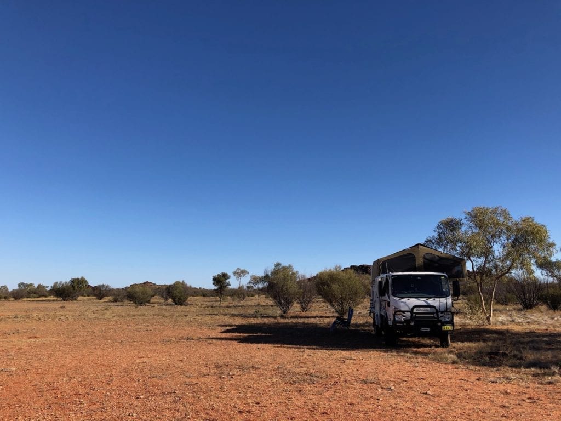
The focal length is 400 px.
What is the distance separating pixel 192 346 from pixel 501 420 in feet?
36.9

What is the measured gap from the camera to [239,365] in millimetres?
10125

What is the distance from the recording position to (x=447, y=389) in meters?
7.35

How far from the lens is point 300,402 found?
21.4 ft

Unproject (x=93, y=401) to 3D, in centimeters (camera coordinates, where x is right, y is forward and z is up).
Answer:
(-316, 679, -323)

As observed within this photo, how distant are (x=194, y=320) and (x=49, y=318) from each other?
446 inches

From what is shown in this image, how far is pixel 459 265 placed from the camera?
1645cm

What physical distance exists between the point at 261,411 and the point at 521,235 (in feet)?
51.6

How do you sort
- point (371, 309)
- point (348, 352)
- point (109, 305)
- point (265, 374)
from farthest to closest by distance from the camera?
1. point (109, 305)
2. point (371, 309)
3. point (348, 352)
4. point (265, 374)

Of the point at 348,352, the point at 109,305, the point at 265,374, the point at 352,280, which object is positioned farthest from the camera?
the point at 109,305

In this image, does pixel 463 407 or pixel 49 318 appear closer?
pixel 463 407

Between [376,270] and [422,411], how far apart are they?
40.6ft

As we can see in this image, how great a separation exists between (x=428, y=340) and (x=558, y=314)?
16.4 meters

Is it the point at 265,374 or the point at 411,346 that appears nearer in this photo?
the point at 265,374

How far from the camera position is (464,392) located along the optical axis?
23.5 ft

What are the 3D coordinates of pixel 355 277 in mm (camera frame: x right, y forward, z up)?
(5267, 28234, -4688)

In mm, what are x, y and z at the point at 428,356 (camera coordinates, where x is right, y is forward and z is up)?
(4302, 11680, -4254)

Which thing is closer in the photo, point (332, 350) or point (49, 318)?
point (332, 350)

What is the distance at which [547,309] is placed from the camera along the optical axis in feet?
99.3

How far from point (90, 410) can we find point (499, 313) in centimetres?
2696

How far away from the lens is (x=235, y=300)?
60.4 metres

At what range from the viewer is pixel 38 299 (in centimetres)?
7838

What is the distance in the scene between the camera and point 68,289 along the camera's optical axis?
66.5 meters
